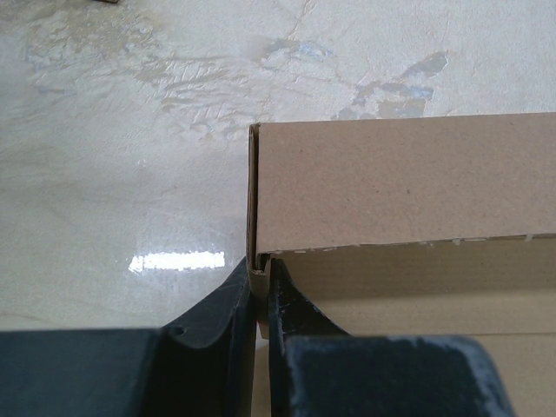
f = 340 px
Quick one: depth of pixel (415, 142), in inches? Return JSON. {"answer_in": 4.1}
how far between pixel (415, 142) and pixel (27, 325)
I need it in inches. Return JSON. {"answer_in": 8.2}
Using depth, how far is pixel (364, 280) from pixel (27, 239), in inches? Return JSON. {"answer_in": 7.4}
Measure pixel (203, 255) to pixel (76, 76), straight line. I need it in inches. Return JSON. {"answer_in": 5.8}
Tell me the distance between the camera and pixel (27, 325). I need it in inches. Return JSON. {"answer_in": 7.0}
Check which of pixel (71, 142) and pixel (364, 280) is farther from the camera. Return JSON. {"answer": "pixel (71, 142)"}
